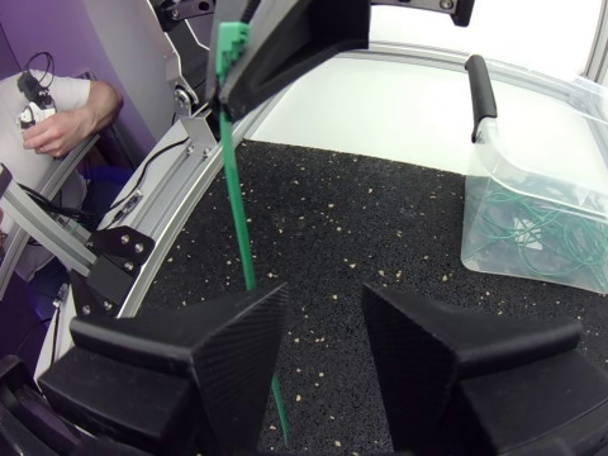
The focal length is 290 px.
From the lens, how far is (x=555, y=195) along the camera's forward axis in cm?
11.9

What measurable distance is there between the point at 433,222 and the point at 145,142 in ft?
5.25

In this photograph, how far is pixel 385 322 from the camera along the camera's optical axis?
0.07 meters

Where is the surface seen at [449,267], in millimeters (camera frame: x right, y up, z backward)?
(154, -45, -280)

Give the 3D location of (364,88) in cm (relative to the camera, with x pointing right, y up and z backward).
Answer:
(11.4, 27.4, -50.7)

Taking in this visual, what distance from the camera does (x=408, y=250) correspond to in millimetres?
301

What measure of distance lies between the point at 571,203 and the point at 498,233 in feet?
0.30

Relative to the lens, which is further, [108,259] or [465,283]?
[108,259]

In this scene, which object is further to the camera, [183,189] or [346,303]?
[183,189]

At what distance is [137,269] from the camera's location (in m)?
0.33

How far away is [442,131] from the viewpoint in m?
0.40

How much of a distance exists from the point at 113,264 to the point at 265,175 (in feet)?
0.80

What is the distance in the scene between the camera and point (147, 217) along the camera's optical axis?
386mm

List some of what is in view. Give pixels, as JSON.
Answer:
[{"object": "tie", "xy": [237, 190]}]

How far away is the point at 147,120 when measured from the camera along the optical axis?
127.2 cm

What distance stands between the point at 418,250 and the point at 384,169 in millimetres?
128

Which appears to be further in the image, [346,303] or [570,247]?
[346,303]

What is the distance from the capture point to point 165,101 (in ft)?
4.30
